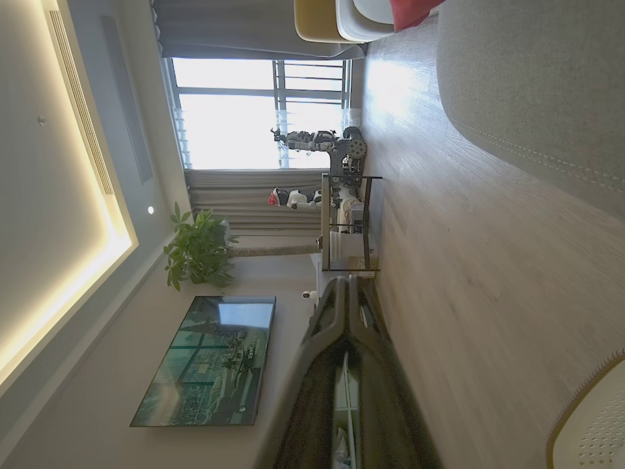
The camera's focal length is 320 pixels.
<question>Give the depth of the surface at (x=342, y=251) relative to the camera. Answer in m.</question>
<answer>2.57 metres</answer>
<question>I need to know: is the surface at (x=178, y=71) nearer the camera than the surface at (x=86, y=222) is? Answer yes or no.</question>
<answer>No</answer>
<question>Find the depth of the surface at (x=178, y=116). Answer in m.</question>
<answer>4.12 metres</answer>
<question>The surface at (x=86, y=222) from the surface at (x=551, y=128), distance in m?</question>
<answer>3.88 metres</answer>
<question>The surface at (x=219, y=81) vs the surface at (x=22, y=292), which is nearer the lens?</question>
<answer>The surface at (x=22, y=292)</answer>
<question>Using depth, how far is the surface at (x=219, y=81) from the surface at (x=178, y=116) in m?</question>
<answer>0.68 metres</answer>
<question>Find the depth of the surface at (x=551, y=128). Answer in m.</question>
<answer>0.24 metres</answer>
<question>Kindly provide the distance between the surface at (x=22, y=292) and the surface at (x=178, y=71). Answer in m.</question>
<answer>2.77 metres</answer>
